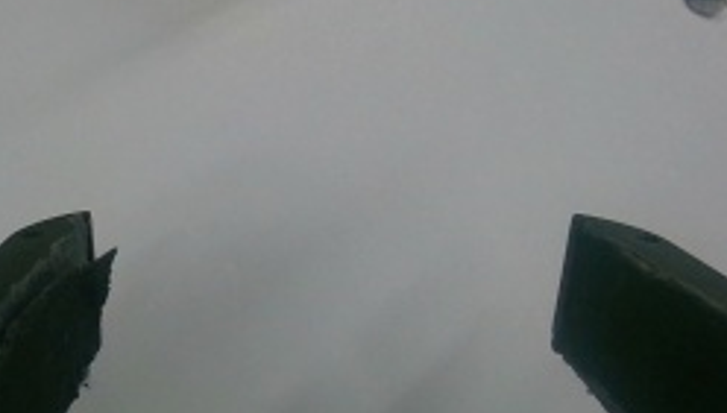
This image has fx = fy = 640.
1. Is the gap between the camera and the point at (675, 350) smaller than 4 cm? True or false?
false
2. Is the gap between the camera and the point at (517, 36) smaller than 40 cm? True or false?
true
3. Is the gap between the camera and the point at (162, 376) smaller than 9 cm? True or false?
false
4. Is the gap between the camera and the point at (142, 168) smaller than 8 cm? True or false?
false
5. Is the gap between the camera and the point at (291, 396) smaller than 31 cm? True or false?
true
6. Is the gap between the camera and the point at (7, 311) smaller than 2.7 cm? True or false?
false
